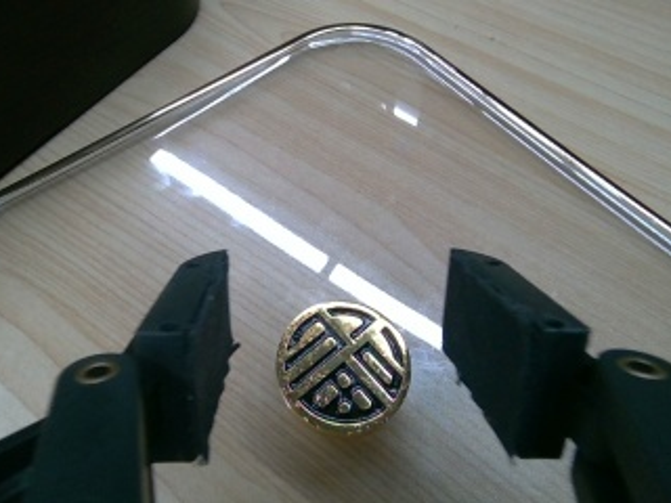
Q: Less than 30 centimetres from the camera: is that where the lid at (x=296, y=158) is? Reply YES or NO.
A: YES
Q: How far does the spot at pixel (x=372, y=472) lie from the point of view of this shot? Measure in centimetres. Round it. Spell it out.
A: thirteen centimetres
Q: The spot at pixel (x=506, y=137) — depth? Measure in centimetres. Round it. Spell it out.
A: nineteen centimetres
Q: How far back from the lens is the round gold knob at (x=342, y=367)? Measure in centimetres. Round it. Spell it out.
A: eleven centimetres
